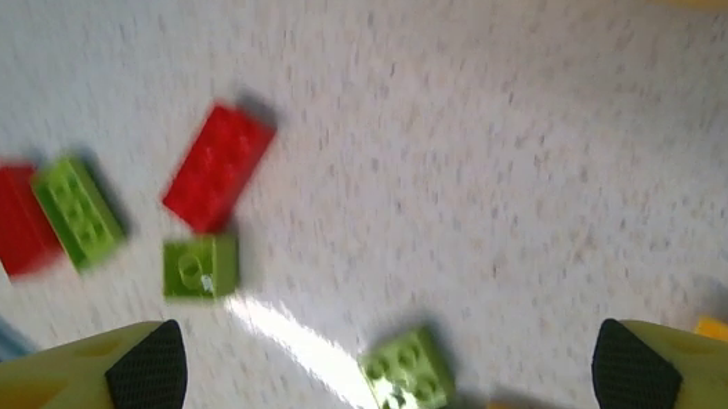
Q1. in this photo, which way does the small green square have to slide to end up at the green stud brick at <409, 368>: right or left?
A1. right

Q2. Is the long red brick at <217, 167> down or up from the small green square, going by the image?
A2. up

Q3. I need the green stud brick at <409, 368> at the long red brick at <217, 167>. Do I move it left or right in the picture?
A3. left

